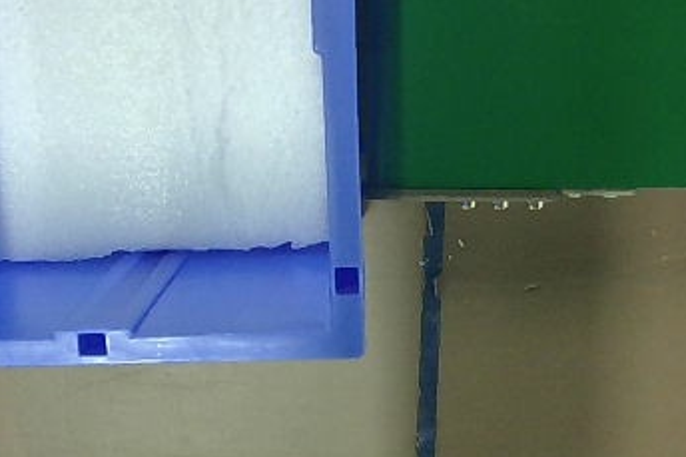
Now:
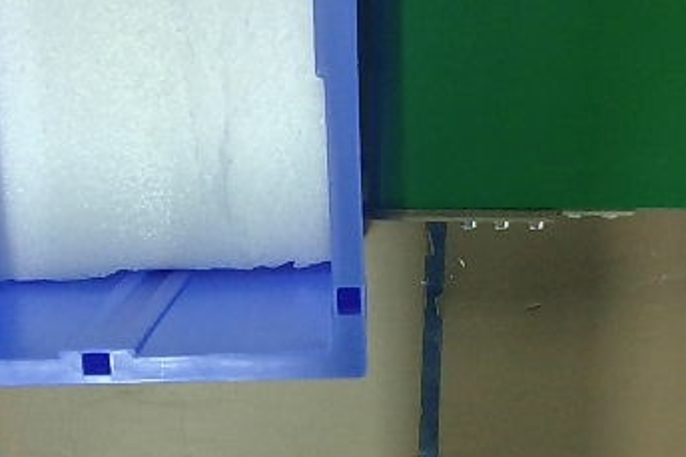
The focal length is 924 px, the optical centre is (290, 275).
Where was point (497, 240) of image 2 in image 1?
[496, 220]
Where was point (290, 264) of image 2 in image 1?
[288, 244]
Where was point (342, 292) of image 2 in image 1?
[339, 272]
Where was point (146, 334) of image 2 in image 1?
[143, 314]
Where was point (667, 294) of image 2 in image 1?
[666, 275]
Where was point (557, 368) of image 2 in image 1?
[556, 349]
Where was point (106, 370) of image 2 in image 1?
[102, 350]
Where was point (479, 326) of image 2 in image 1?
[478, 307]
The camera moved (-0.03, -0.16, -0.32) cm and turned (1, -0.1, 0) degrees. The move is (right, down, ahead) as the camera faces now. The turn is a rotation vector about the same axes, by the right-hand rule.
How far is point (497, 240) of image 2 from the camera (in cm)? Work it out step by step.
Match in image 1: (496, 220)
Lens distortion: small
Without the rotation = (496, 220) rotated by (-1, 0.1, 0) degrees = (498, 236)
Disparity in y = 236 - 240 = -4 px, too small to triangulate
Depth ≈ 46.2 cm
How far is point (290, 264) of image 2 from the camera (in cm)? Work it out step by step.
Match in image 1: (288, 244)
Lens distortion: small
Without the rotation = (288, 244) rotated by (-1, 0.1, 0) degrees = (290, 260)
Disparity in y = 260 - 264 = -4 px, too small to triangulate
Depth ≈ 44.0 cm
